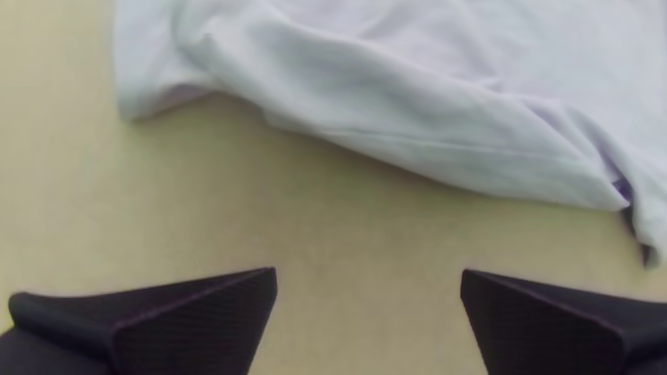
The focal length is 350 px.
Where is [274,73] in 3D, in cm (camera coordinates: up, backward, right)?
(5.1, -15.0, -2.7)

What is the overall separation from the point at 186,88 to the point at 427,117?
0.380 feet

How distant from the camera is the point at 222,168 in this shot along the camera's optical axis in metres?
0.168

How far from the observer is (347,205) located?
18.3 centimetres

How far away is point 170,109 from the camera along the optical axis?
0.535ft

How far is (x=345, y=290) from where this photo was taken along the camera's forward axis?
18.2 centimetres

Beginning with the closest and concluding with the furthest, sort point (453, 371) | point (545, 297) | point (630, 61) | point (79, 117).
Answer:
1. point (545, 297)
2. point (79, 117)
3. point (453, 371)
4. point (630, 61)

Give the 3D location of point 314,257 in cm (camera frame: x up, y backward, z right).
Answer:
(-3.6, -17.8, -1.0)

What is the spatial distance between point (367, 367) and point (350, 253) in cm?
7.0

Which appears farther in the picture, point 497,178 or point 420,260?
point 420,260

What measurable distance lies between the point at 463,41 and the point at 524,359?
19.1 cm

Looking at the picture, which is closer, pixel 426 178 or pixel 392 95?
pixel 392 95

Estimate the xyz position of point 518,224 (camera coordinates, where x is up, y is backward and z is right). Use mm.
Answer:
(-25, -210, 121)

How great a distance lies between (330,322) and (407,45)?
0.527 ft

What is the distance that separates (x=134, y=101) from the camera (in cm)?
15.6

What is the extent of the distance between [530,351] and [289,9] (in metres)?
0.181

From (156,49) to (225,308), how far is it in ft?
0.474

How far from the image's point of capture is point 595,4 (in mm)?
245

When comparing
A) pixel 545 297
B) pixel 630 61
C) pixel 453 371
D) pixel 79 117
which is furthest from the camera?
pixel 630 61

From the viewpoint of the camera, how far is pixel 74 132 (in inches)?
5.90

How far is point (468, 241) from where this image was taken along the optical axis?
0.656 feet

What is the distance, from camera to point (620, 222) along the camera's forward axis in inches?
9.51

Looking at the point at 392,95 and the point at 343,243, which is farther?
the point at 343,243
